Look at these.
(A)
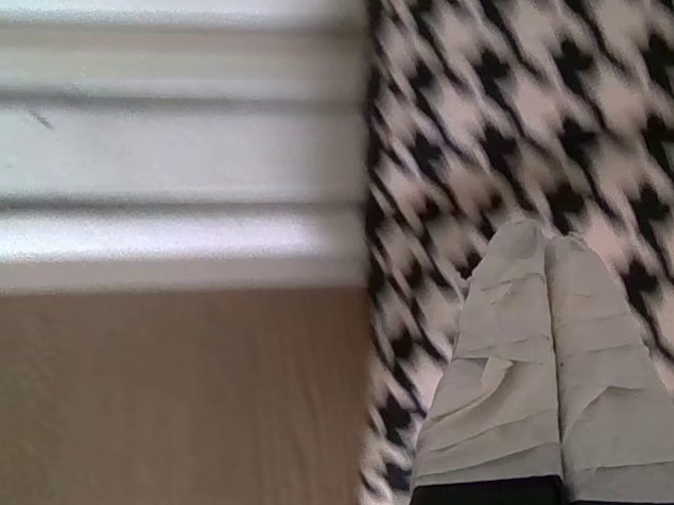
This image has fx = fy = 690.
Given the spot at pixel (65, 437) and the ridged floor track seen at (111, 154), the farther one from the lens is the spot at pixel (65, 437).
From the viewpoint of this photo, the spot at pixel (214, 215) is 29.3 cm away.
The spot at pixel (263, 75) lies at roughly 28.4 cm from the camera.
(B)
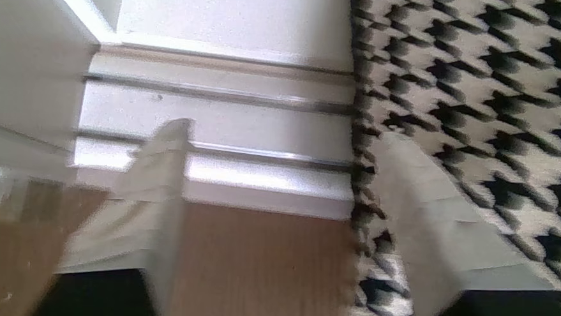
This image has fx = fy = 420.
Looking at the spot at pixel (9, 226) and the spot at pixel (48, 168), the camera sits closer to the spot at pixel (48, 168).
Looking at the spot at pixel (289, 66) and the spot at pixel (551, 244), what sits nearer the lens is the spot at pixel (551, 244).
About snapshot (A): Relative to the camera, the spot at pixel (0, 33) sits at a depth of 28.4 cm.
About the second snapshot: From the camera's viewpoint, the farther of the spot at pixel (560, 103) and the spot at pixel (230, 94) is the spot at pixel (230, 94).
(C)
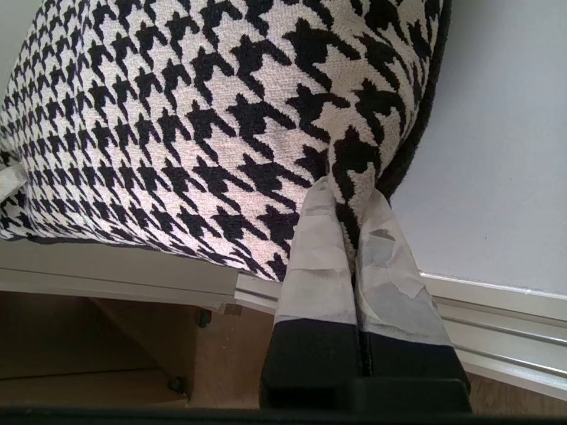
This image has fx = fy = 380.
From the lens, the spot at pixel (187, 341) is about 103.3 cm away.
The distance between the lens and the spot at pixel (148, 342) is 114.9 cm.
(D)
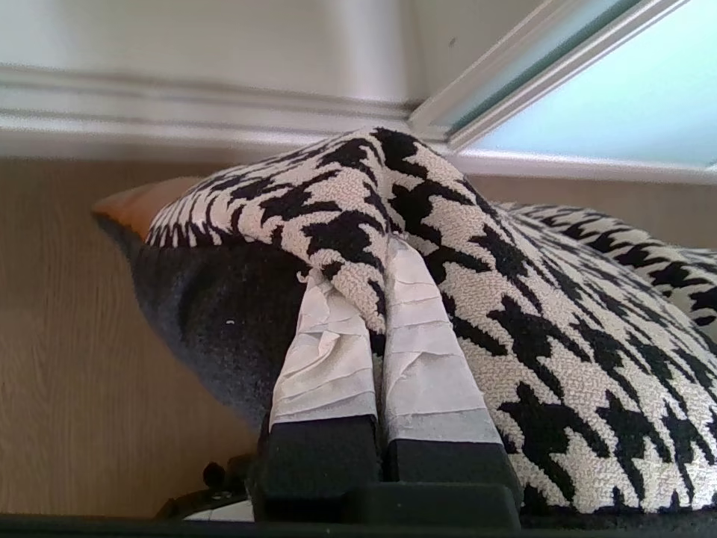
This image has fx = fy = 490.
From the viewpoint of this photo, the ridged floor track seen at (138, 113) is 62.1 cm away.
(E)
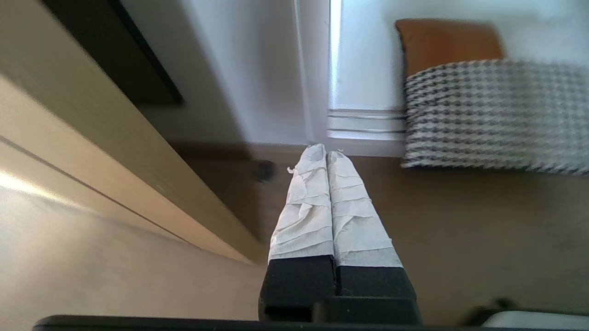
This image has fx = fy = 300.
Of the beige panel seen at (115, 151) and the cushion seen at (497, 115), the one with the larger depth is the cushion.
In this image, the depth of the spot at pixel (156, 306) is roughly 69.1 cm.
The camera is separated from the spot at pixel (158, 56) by 51.3 cm.
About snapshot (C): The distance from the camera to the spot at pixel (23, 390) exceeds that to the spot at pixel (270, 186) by 77.0 cm.
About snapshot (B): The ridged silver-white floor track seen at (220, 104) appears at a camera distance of 29.9 cm.
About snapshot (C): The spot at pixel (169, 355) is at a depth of 108.0 cm.
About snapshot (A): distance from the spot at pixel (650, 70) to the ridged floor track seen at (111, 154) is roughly 20.5 cm
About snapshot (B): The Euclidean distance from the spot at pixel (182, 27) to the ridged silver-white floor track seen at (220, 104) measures 6.3 cm.
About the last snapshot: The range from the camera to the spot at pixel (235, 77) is 54.8 cm.
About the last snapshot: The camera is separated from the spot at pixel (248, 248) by 58.9 cm.
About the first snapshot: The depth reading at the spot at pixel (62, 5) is 28.2 cm.
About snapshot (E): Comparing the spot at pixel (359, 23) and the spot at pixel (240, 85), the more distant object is the spot at pixel (359, 23).
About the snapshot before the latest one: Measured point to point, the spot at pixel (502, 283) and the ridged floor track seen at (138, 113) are 63.1 cm apart.
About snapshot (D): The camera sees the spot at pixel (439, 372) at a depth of 9.0 cm.
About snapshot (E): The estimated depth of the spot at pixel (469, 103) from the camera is 62.3 cm.
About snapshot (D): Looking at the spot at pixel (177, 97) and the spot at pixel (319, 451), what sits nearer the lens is the spot at pixel (319, 451).
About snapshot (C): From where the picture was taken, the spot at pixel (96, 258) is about 66.3 cm away.
